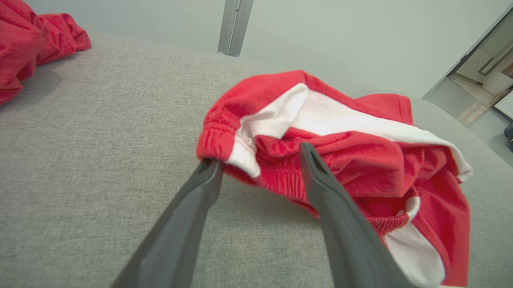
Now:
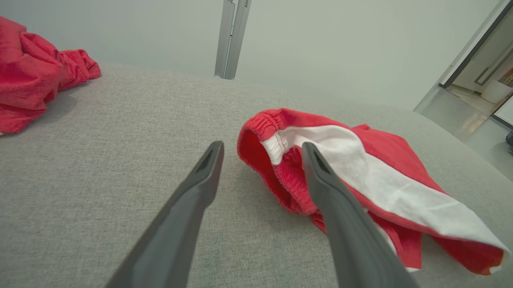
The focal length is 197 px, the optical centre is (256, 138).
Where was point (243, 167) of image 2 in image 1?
hidden
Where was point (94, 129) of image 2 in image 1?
[83, 114]
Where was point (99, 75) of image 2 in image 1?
[88, 46]
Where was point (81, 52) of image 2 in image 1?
[65, 17]
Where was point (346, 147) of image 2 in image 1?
moved
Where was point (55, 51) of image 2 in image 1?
[31, 13]
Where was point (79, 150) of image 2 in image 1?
[65, 142]
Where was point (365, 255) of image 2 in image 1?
on the gripper
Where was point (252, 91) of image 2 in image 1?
[266, 72]
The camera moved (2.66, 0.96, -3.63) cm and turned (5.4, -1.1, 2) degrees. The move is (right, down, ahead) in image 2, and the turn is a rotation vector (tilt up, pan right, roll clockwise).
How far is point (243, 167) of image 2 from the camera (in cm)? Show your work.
Match in image 1: hidden, so can't triangulate
Depth ~ 21.0 cm
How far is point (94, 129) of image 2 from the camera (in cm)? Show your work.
Match in image 1: (83, 114)
Lens distortion: too large to triangulate
Depth ~ 19.8 cm
